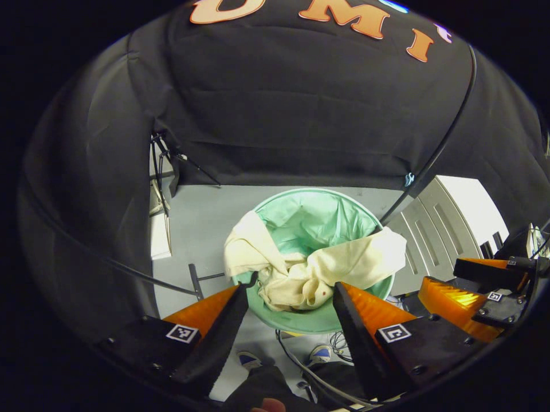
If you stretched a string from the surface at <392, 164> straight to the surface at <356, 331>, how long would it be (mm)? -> 1091 mm
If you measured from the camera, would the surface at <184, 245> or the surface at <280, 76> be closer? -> the surface at <280, 76>
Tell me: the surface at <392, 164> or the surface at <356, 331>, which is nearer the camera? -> the surface at <356, 331>
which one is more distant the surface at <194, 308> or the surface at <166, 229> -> the surface at <166, 229>
